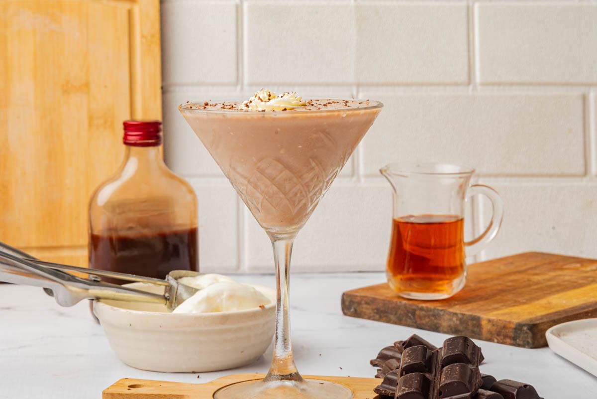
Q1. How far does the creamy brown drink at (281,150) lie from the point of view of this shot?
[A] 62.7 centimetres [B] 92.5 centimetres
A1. A

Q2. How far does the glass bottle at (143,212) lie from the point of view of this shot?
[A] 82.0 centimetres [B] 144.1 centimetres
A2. A

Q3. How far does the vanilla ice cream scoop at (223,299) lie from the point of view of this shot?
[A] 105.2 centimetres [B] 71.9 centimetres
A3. B

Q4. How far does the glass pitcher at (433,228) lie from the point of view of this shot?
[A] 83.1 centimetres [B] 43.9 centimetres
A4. A

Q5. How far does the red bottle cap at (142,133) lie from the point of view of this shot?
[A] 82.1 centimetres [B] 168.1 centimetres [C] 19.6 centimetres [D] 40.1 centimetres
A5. A

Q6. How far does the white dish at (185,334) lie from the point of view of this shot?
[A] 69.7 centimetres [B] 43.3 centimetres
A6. A

